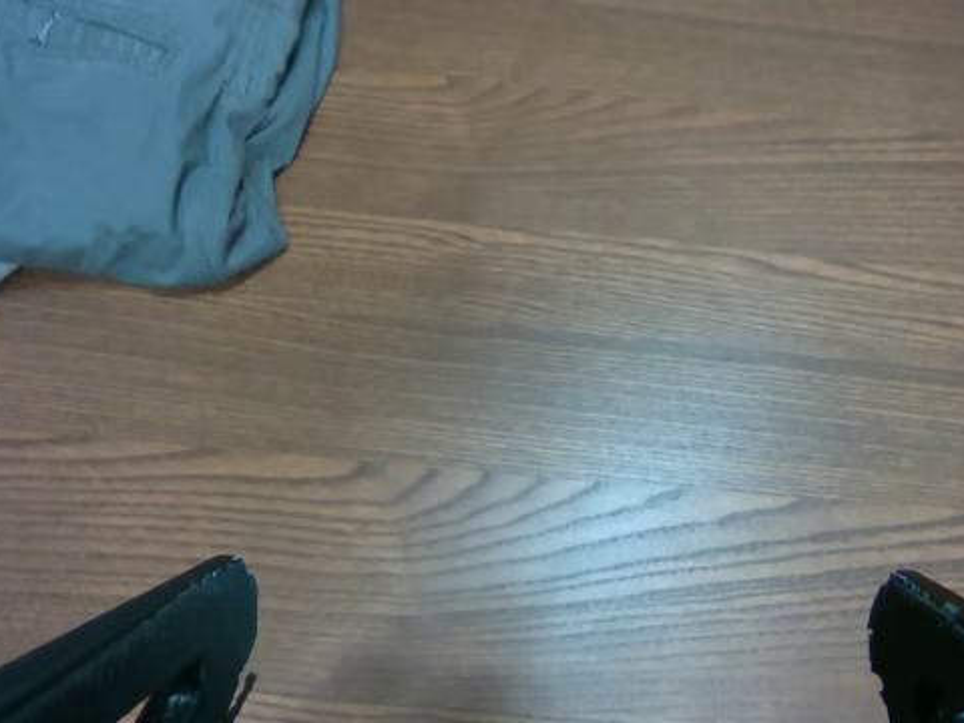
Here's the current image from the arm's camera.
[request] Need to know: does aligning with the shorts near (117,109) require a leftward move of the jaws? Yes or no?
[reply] Yes
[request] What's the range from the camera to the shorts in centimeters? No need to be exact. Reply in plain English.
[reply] It's roughly 37 cm from the lens.
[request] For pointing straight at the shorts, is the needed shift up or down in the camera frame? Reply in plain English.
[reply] Go up to aim at the shorts.
